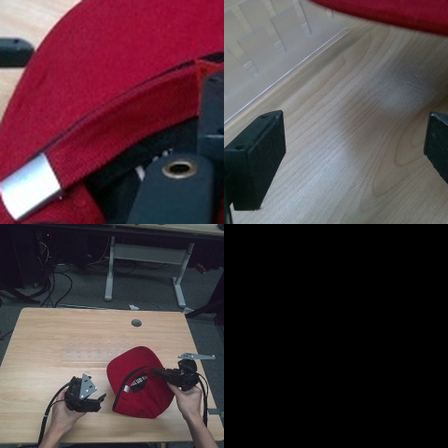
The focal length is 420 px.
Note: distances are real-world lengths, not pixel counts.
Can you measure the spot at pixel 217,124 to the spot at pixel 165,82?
0.063 meters
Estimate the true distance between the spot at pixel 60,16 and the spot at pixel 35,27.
0.033 meters
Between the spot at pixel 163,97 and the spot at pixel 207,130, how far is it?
0.065 meters
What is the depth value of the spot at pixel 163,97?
0.146 meters
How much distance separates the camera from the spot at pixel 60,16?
0.469 meters
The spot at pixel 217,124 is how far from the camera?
0.082 meters
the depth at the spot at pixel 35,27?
0.485 meters
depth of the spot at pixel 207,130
0.081 meters
